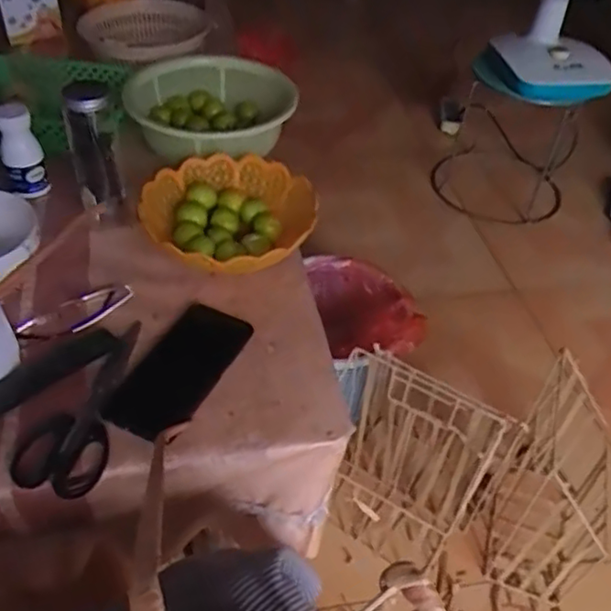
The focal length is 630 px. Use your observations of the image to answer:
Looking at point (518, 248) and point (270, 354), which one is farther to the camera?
point (518, 248)

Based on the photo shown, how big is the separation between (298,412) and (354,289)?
49.9cm

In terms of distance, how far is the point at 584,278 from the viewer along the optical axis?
138.7cm

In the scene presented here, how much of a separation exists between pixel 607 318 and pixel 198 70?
36.47 inches

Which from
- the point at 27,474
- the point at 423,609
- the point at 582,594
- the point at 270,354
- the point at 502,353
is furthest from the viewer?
the point at 502,353

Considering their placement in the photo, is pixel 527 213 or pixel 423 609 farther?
pixel 527 213

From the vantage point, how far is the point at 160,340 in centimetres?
64.4

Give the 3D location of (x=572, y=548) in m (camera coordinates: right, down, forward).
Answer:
(0.373, 0.339, 0.892)

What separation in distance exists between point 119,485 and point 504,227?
122.1cm

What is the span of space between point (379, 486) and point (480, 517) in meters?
0.158

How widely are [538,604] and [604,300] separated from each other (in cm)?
67.5

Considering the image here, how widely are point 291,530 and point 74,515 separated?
20.4cm

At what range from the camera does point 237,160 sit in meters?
0.822

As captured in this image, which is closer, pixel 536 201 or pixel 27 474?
pixel 27 474

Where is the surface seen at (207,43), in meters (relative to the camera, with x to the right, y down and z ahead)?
(-0.169, -0.452, 1.090)

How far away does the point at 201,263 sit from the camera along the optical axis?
68.9 centimetres

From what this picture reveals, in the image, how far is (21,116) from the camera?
0.760 meters

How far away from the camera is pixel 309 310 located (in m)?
0.665

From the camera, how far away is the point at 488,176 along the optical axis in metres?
1.552

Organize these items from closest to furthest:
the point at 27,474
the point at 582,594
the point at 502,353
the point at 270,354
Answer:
1. the point at 27,474
2. the point at 270,354
3. the point at 582,594
4. the point at 502,353

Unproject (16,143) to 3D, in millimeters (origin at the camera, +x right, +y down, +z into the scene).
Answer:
(-343, -193, 745)

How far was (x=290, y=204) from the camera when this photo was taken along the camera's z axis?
76.9 centimetres

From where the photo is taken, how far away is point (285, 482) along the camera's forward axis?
59.8 centimetres
